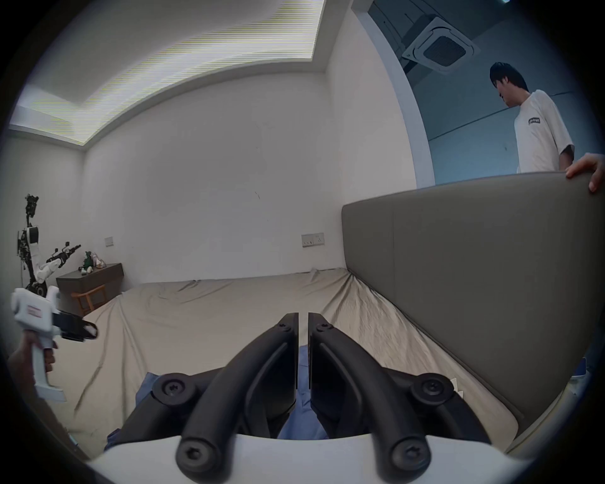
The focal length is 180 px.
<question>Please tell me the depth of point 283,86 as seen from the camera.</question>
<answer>In camera coordinates, point 283,86 has a depth of 1.23 m.</answer>
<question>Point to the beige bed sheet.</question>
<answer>210,314</answer>
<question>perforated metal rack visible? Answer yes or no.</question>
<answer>No.</answer>
